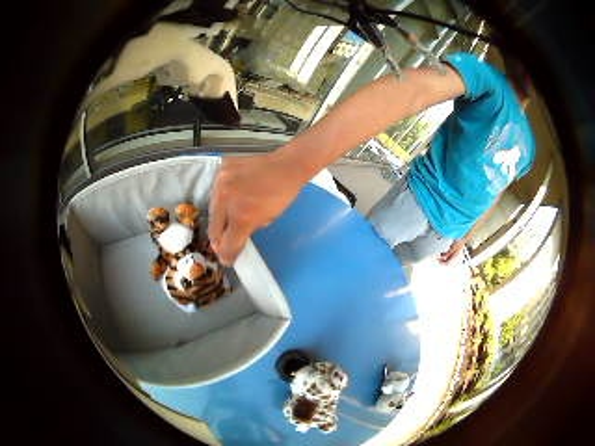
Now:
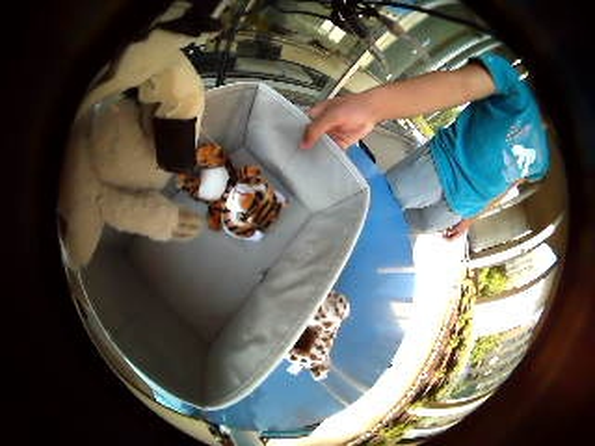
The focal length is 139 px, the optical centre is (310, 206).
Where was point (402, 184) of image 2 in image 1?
[386, 224]
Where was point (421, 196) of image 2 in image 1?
[407, 231]
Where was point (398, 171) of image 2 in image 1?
[380, 212]
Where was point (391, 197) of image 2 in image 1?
[377, 238]
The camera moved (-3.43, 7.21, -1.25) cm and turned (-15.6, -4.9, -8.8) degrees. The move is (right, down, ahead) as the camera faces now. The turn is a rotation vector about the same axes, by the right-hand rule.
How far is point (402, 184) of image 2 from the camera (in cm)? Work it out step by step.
In image 1: (386, 224)
Lens distortion: too large to triangulate
Depth by eye ≈ 48.0 cm
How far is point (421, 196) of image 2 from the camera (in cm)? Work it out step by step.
In image 1: (407, 231)
Lens distortion: too large to triangulate
Depth by eye ≈ 44.4 cm
